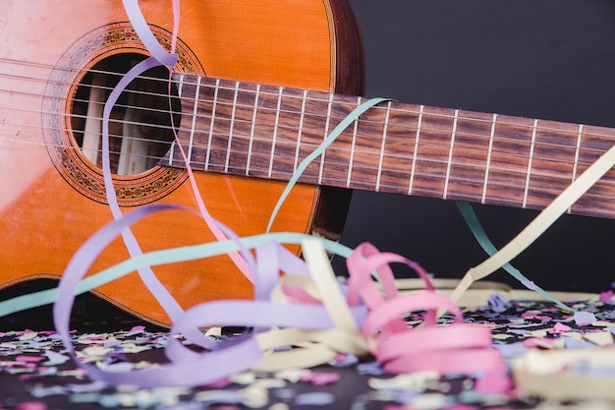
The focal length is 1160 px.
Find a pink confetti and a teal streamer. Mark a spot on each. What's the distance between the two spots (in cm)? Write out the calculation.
Pink confetti: pixel (320, 378), depth ≈ 61.4 cm
Teal streamer: pixel (320, 150), depth ≈ 77.0 cm
Gap in the image plane ≈ 12.8 cm
Depth gap = 77.0 − 61.4 = 15.6 cm
Distance = √(gap in the image plane² + depth gap²) = √(12.8² + 15.6²) = 20.2 cm
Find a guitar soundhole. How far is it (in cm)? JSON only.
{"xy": [126, 120], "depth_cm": 88.5}
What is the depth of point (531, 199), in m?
0.751
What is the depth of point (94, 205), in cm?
79.9
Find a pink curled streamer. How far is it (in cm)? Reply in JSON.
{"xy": [423, 338], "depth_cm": 60.9}
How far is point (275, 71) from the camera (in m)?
0.797
